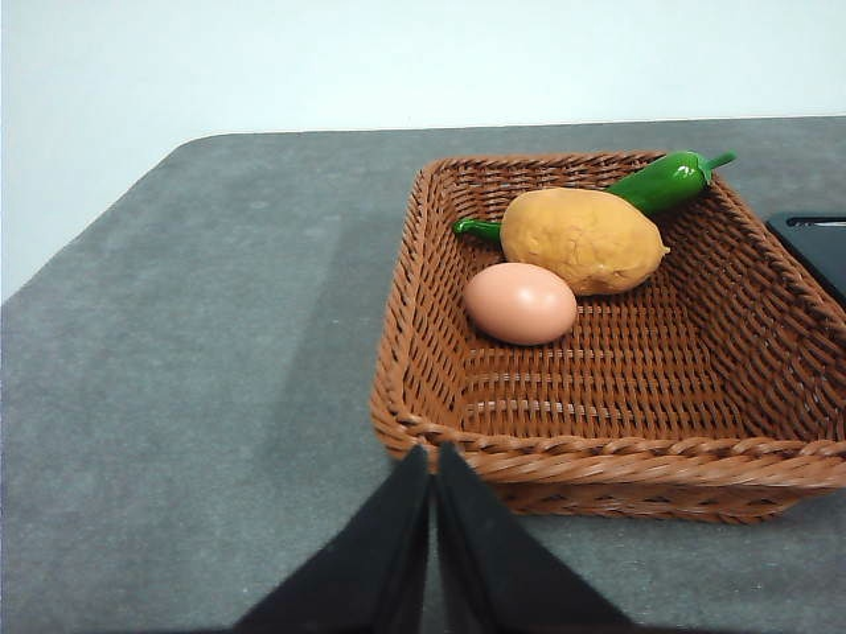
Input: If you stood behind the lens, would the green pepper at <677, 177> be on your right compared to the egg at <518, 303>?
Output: yes
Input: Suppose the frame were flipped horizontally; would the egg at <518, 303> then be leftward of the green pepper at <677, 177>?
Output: no
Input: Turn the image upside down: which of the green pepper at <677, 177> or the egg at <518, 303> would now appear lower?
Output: the green pepper
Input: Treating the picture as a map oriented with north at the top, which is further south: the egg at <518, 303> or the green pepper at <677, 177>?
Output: the egg
